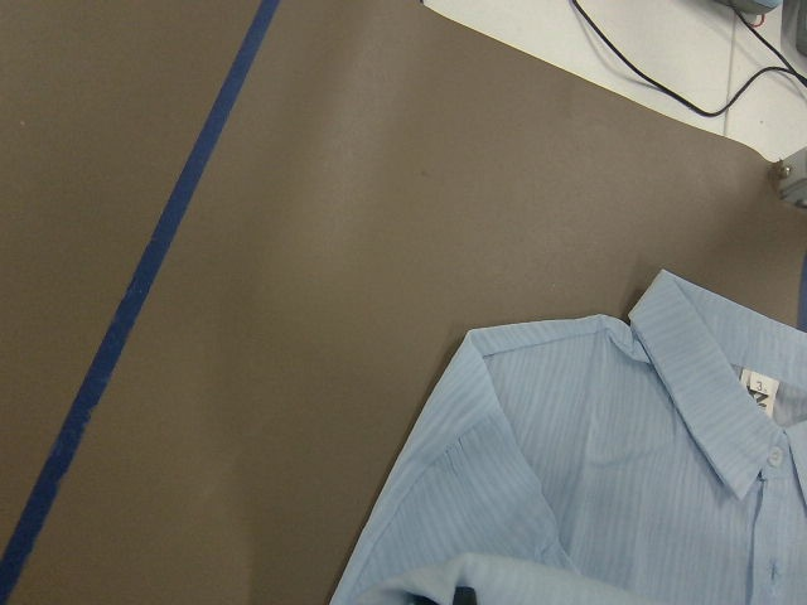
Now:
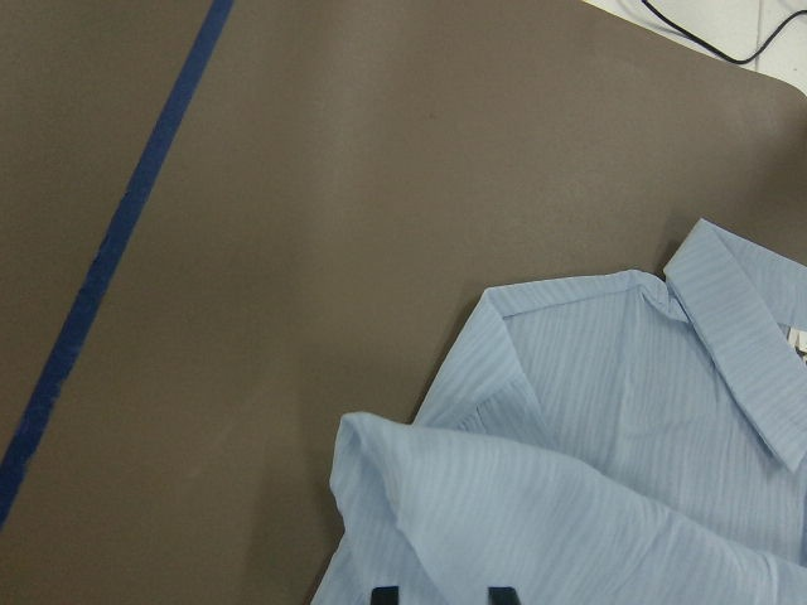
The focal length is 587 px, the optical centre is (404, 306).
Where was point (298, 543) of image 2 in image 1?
[297, 557]
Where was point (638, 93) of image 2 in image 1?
[610, 154]
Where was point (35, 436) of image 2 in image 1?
[68, 457]
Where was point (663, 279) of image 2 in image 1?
[628, 323]
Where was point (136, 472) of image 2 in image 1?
[156, 490]
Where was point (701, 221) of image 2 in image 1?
[663, 271]
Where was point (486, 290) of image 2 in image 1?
[469, 332]
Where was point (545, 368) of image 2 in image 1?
[520, 402]
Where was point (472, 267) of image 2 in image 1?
[457, 310]
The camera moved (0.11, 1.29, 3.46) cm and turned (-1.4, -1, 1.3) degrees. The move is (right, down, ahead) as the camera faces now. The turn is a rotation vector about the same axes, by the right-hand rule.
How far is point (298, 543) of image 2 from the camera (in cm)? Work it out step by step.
Match in image 1: (297, 557)
Lens distortion: small
Without the rotation = (297, 557) rotated by (1.4, 1, -1.3) degrees = (314, 542)
Parallax in x = 314 - 298 = 16 px
Pixels from centre = 314 - 404 = -90 px
Depth = (focal length * move right - pixels from centre * move ahead) / parallax = (587 * 0.11 - (-90) * 3.46) / 16 = (64.57 - (-311.4)) / 16 = 375.97 / 16 = 23.5 cm
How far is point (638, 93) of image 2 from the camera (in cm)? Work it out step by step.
Match in image 1: (610, 154)
Lens distortion: small
Without the rotation = (610, 154) rotated by (1.4, 1, -1.3) degrees = (619, 133)
Parallax in y = 133 - 93 = 40 px
Pixels from centre = 133 - 306 = -173 px
Depth = (focal length * move down - pixels from centre * move ahead) / parallax = (587 * 1.29 - (-173) * 3.46) / 40 = (757.23 - (-598.58)) / 40 = 1355.81 / 40 = 33.9 cm
